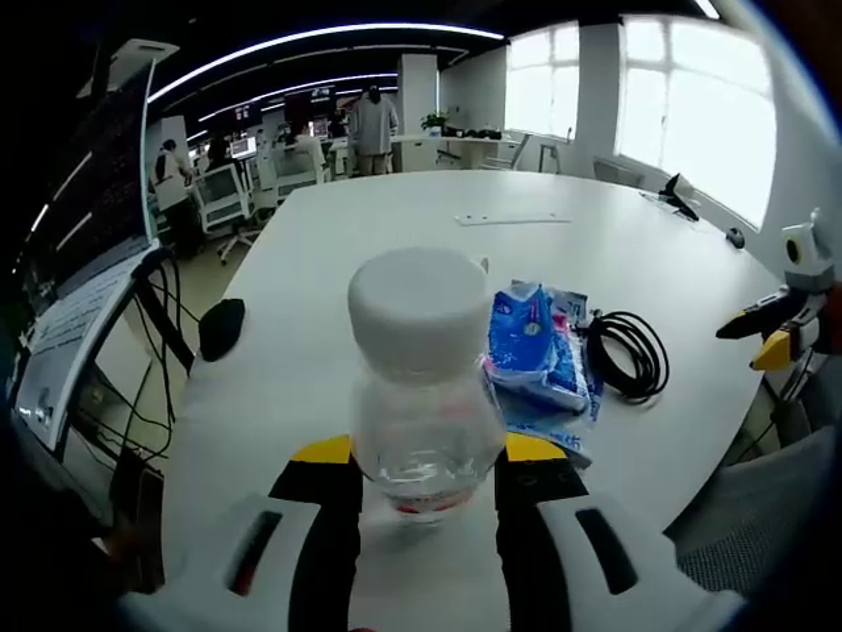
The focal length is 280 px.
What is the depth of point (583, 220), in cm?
60.1
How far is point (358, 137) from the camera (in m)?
2.29
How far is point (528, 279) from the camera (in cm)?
38.3
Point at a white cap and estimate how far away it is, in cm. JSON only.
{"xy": [419, 302], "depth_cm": 5.4}
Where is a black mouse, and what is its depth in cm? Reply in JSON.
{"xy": [220, 325], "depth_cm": 27.4}
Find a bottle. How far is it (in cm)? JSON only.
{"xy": [428, 433], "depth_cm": 7.1}
